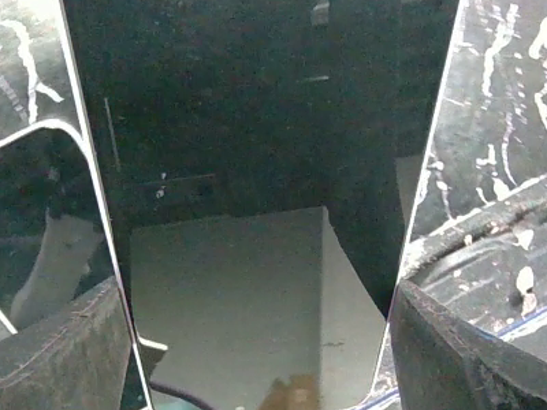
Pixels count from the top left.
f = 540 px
farther one between the spot at pixel (107, 353) and the spot at pixel (190, 2) ... the spot at pixel (107, 353)
the spot at pixel (490, 78) depth estimate ... 0.27 m
closest to lens, the spot at pixel (95, 338) or the spot at pixel (502, 254) ... the spot at pixel (95, 338)
depth at the phone at (253, 100) ... 0.11 m
